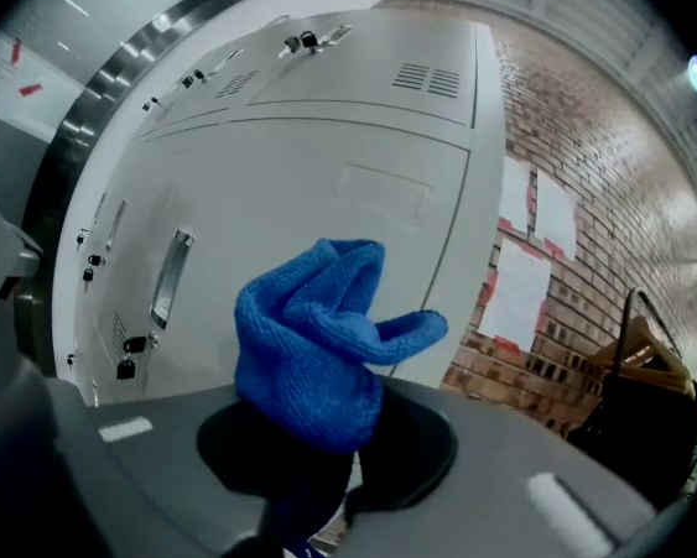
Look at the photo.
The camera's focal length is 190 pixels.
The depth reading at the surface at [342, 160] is 0.13 m.
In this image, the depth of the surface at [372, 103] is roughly 0.14 m.
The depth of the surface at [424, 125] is 0.13 m.
